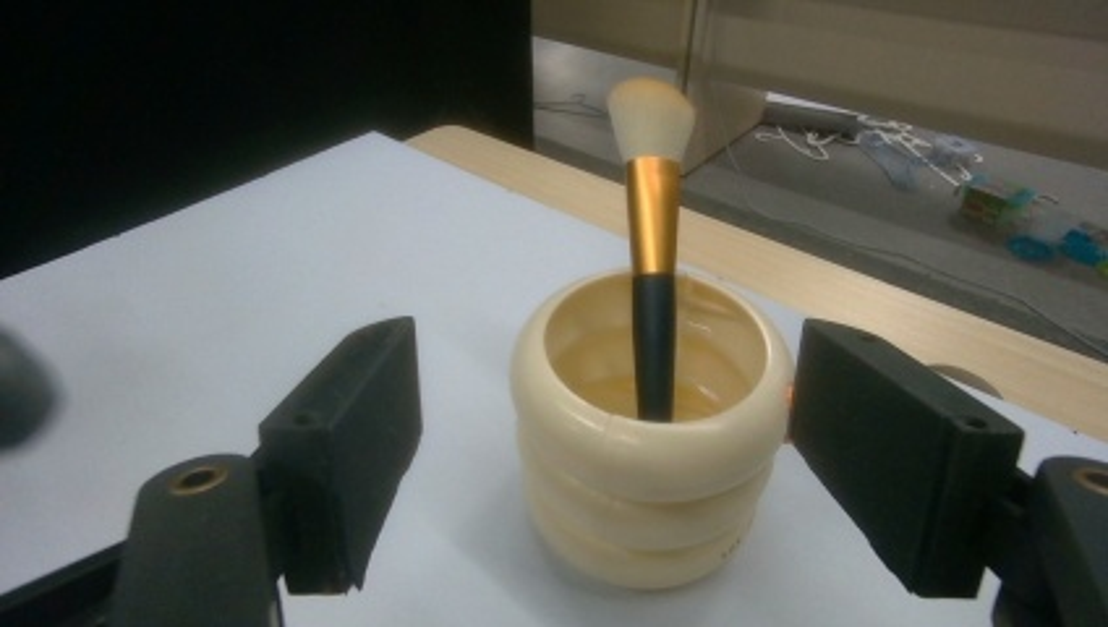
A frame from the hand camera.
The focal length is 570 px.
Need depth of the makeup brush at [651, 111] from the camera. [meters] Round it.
0.22 m.
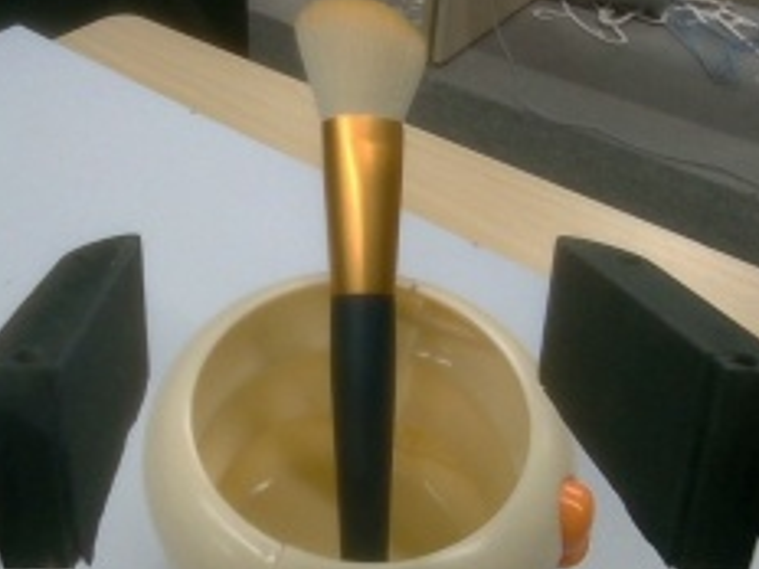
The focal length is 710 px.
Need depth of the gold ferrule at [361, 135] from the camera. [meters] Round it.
0.19 m.
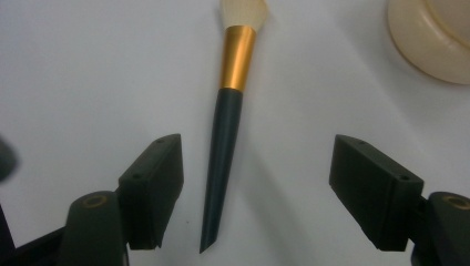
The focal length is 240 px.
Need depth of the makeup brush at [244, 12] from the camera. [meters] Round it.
0.16 m.
